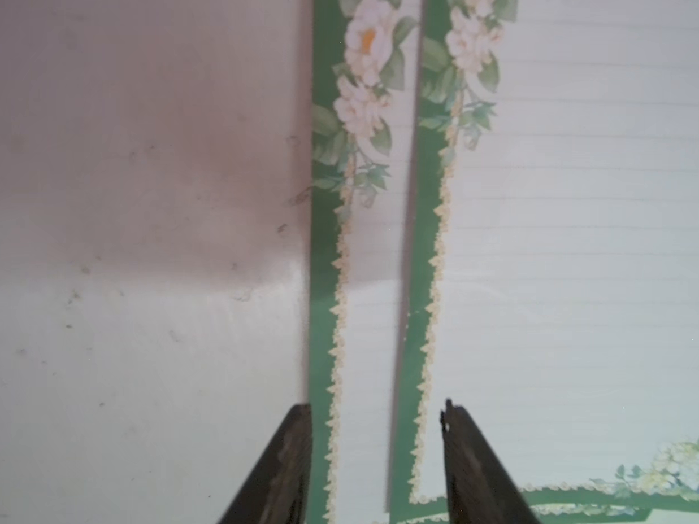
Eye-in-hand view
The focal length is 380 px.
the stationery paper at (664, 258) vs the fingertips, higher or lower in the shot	higher
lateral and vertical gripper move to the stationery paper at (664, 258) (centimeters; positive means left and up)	-10, +2
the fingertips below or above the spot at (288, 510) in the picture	above
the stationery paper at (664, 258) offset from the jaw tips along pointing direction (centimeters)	5
